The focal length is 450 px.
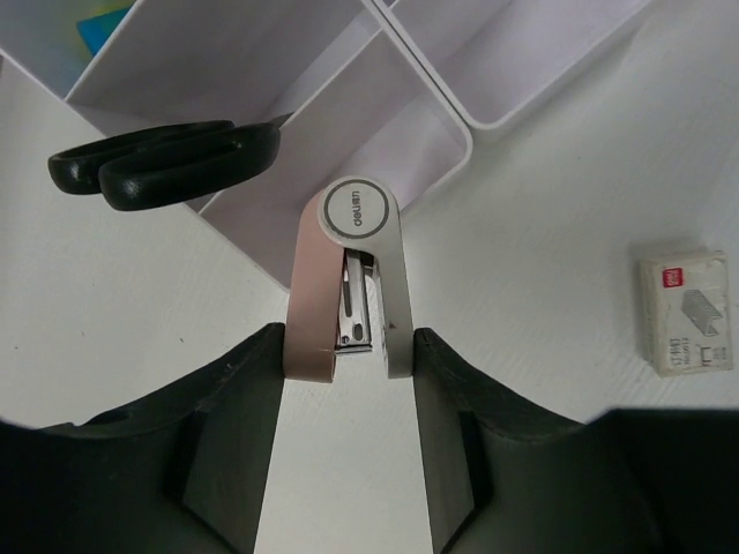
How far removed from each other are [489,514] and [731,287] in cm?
21.2

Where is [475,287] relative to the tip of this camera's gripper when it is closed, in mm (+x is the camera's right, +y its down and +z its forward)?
(63, -15, 88)

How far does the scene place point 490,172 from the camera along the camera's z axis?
0.224 metres

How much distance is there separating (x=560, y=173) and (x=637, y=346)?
0.094 metres

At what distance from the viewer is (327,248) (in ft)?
0.469

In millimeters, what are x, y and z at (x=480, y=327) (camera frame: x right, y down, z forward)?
(62, 23, 240)

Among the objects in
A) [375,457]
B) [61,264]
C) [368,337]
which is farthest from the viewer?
[61,264]

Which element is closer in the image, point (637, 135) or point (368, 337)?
point (368, 337)

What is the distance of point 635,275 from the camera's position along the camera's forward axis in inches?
8.53

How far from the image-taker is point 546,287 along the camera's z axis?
0.748ft

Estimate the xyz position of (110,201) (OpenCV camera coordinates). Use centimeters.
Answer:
(-6.4, -2.1, 11.3)

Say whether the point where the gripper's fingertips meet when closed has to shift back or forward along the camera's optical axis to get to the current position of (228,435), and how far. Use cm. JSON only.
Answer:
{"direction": "back", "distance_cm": 6.1}

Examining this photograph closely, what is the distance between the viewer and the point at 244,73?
0.196 meters

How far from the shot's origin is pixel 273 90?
227 millimetres

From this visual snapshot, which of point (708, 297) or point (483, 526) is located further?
point (708, 297)

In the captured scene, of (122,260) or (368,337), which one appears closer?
(368,337)

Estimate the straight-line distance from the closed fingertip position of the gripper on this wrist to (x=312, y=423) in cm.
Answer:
14.8

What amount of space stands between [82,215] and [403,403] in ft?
0.779

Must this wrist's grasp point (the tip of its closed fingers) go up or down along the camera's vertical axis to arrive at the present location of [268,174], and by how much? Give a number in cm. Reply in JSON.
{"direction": "up", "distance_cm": 5.9}

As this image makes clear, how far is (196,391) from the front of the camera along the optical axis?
8.9 cm

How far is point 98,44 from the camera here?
0.160 meters

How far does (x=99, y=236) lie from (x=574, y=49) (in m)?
0.292

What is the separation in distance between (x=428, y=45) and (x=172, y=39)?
3.82 inches

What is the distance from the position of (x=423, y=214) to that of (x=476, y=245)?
1.26 inches

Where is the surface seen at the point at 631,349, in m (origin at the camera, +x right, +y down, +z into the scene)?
(0.133, 0.033, 0.223)

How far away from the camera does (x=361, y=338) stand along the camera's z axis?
146 millimetres

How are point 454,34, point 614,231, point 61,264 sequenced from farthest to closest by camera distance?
1. point 61,264
2. point 614,231
3. point 454,34
